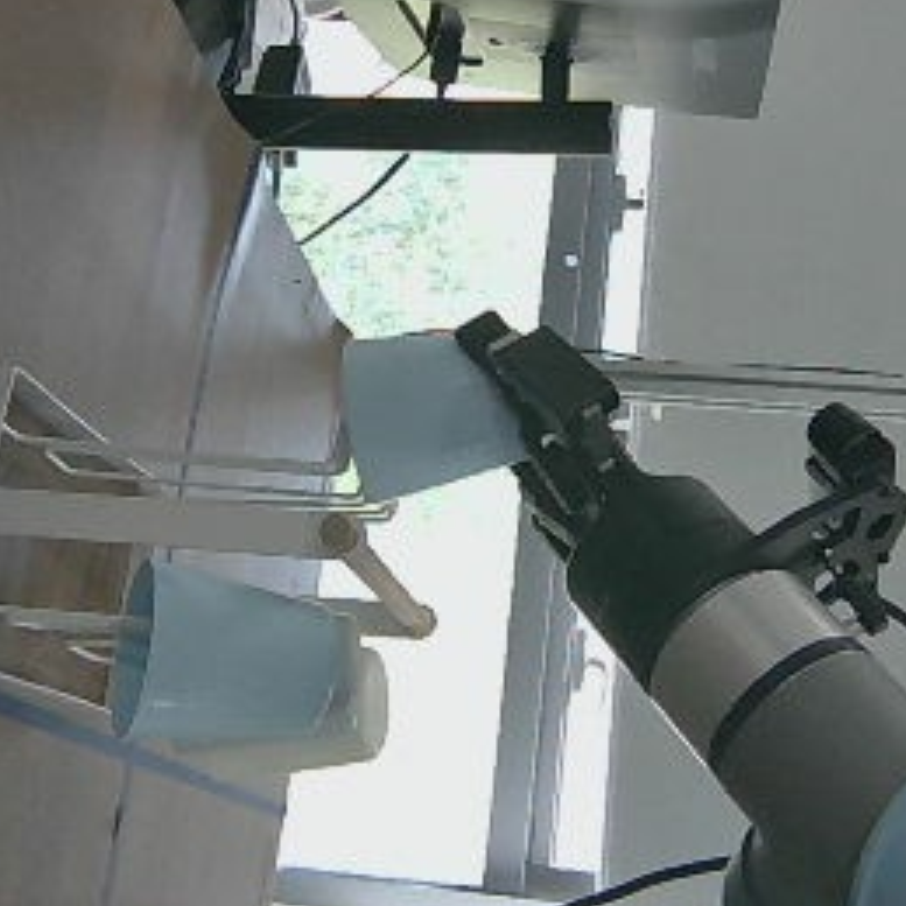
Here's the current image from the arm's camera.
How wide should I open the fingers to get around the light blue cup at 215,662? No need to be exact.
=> It's about 7cm across.
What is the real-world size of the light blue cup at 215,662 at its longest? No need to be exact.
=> 9cm, roughly.
